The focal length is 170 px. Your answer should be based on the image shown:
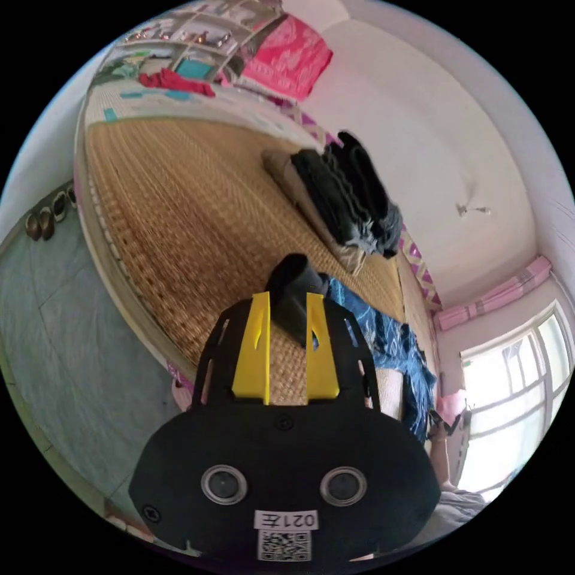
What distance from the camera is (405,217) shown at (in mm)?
1933

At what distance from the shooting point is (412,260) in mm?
2240

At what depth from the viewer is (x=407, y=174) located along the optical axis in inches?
62.25

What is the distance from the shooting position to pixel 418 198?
170.2 cm

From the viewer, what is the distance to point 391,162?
62.25 inches

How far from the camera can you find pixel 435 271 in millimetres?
2155

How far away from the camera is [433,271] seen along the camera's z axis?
2.169 m
